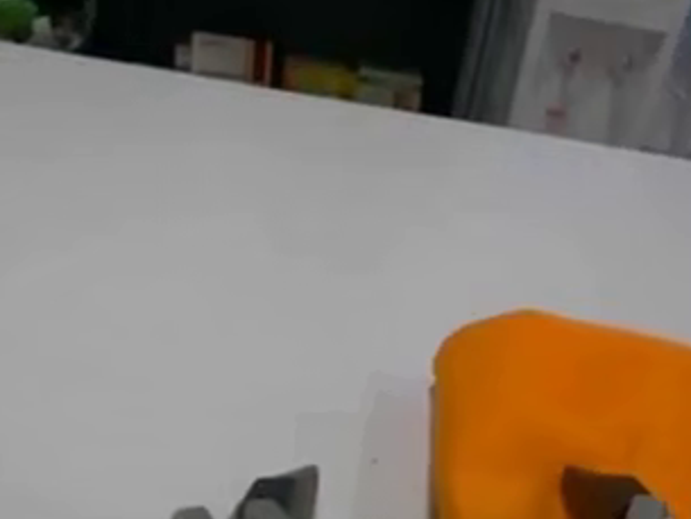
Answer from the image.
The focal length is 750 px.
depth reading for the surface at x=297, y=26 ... 176.0 centimeters.
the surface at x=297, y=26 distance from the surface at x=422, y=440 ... 161.0 centimeters.
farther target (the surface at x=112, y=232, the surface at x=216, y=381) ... The surface at x=112, y=232.
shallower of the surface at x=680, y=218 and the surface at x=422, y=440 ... The surface at x=422, y=440.
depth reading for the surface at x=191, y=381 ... 28.2 centimeters.
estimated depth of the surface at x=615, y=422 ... 25.4 centimeters.
